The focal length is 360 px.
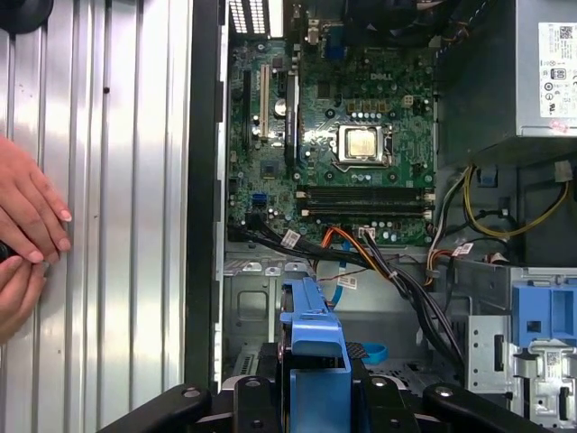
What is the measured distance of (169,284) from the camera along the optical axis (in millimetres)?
441

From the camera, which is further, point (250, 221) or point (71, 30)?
point (71, 30)

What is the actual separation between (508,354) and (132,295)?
40.0cm

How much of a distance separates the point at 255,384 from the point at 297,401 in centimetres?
2.2

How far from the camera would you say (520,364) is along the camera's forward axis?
276mm

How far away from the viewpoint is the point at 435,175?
0.436m

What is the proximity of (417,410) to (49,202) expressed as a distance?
0.464 meters

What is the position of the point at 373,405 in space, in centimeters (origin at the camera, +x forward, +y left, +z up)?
(9.8, -2.4, -5.1)

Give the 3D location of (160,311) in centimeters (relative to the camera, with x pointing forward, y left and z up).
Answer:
(43.9, 15.7, -11.1)

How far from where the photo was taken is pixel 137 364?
43.8cm

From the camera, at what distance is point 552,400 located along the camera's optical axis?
0.281 metres

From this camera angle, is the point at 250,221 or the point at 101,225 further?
the point at 101,225

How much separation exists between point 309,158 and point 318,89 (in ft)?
0.277

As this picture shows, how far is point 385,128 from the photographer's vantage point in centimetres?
42.7

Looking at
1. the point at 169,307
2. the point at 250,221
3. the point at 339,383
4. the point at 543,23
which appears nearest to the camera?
the point at 339,383

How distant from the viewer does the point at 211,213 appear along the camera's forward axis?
10.51 inches

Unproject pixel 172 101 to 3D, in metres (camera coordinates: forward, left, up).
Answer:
(0.449, 0.144, 0.152)

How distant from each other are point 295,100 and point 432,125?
0.553 ft

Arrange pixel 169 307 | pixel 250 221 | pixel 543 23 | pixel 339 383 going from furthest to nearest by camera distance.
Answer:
pixel 169 307
pixel 250 221
pixel 543 23
pixel 339 383

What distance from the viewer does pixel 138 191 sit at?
1.460 feet

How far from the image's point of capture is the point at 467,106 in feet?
1.202

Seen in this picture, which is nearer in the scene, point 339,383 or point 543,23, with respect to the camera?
point 339,383

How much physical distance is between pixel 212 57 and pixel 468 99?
10.34 inches
